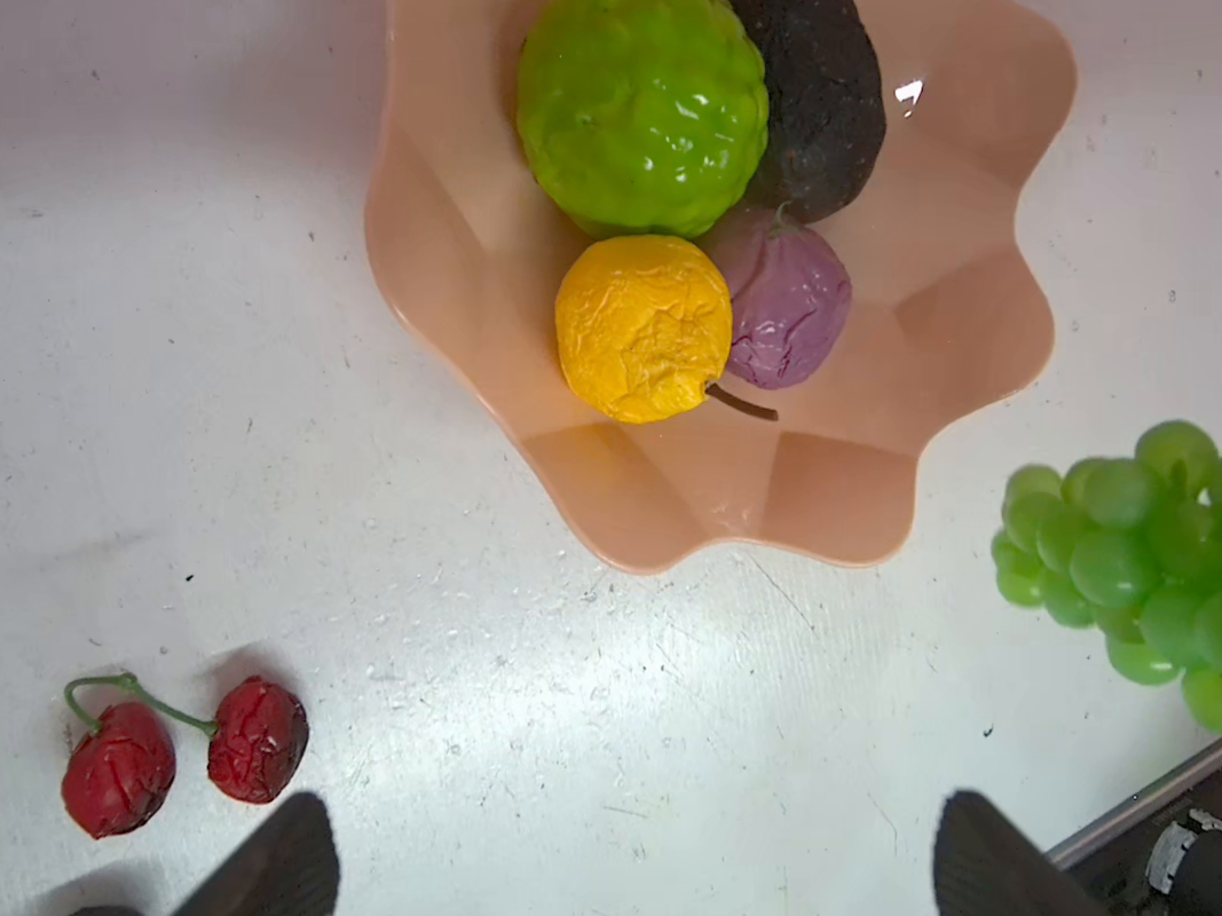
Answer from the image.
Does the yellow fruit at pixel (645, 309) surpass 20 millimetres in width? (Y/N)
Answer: Y
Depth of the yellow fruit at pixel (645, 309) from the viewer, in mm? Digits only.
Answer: 213
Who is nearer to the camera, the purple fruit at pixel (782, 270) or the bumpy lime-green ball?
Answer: bumpy lime-green ball
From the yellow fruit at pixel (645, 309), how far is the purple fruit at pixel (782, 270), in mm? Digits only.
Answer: 56
